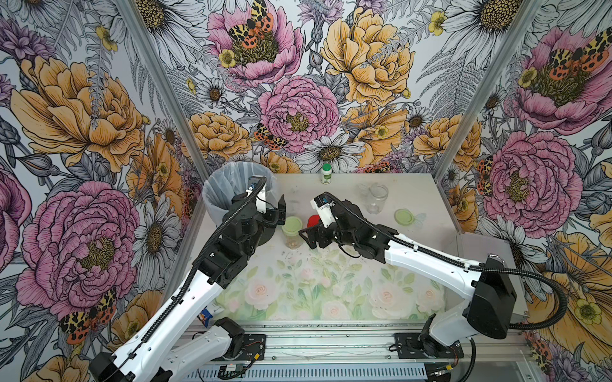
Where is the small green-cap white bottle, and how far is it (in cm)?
(326, 177), 116.7 cm
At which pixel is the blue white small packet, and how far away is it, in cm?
(204, 315), 78.6 cm
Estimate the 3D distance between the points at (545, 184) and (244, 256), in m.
0.853
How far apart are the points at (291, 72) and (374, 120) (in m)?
0.399
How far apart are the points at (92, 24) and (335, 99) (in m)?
0.745
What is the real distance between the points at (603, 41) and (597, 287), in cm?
57.6
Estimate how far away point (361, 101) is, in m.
0.974
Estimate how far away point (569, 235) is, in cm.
63.9
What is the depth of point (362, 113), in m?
1.009
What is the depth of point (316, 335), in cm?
78.9
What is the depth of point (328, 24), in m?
0.780
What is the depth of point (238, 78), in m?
0.903
